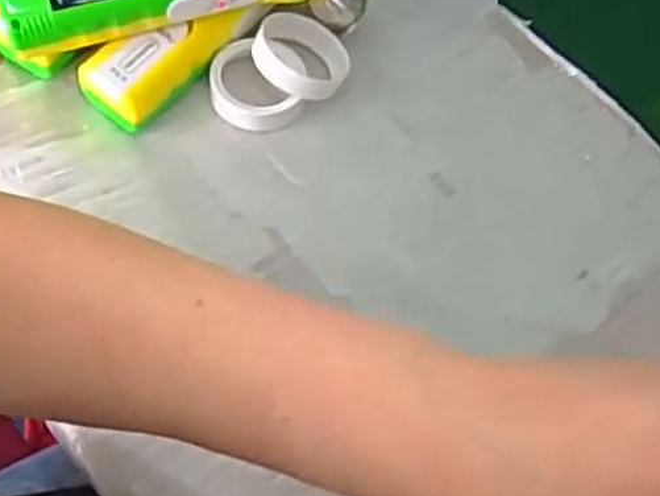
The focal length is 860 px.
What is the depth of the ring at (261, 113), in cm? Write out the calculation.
Edges: (218, 52), (279, 128)
Actual size ≈ 5.3 cm
Apparent size = sqrt((279 - 218)^2 + (128 - 52)^2) = 97 px
Distance = focal length * actual size / apparent size = 860 * 5.3 / 97 = 47.0 cm
